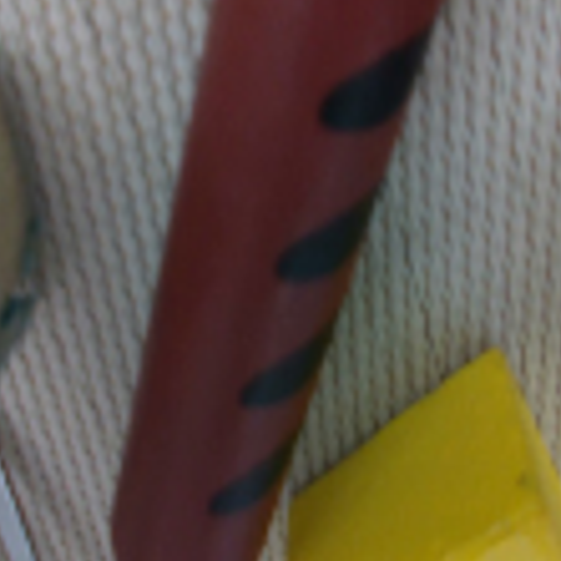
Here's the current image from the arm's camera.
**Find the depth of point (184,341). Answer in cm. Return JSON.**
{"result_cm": 5.5}

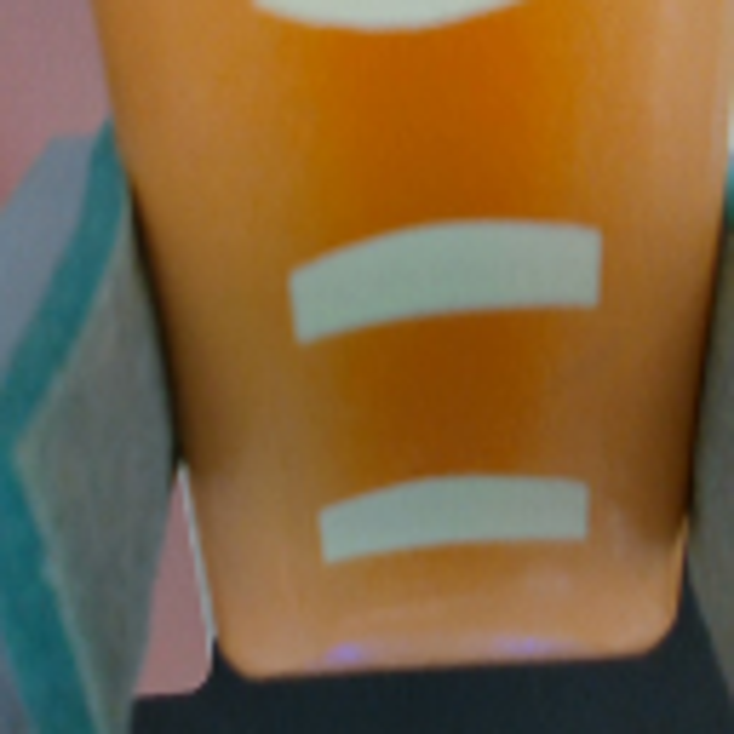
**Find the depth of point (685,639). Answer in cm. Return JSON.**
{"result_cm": 27.0}

